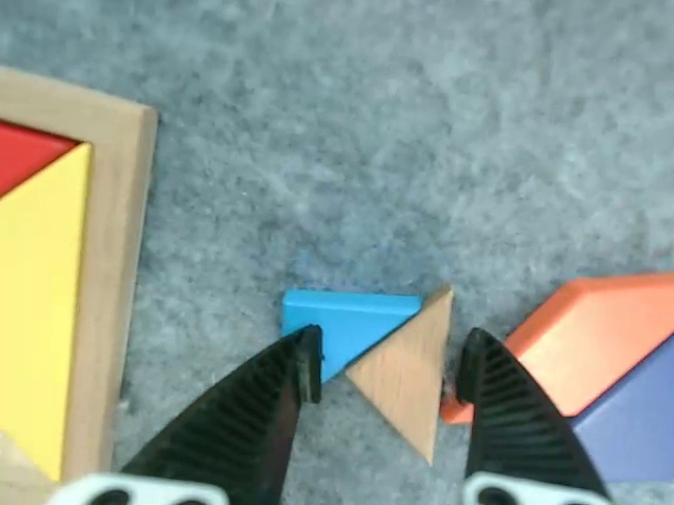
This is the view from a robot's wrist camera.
The photo places the blue triangle seen at <348, 316> at a depth of 4.6 inches.
Judging by eye, the surface at <135, 140> is 4.1 inches from the camera.
The photo places the wood-coloured triangle seen at <407, 379> at a depth of 4.7 inches.
Seen from the camera, of the surface at <156, 328> and the surface at <218, 23> the further one is the surface at <156, 328>.
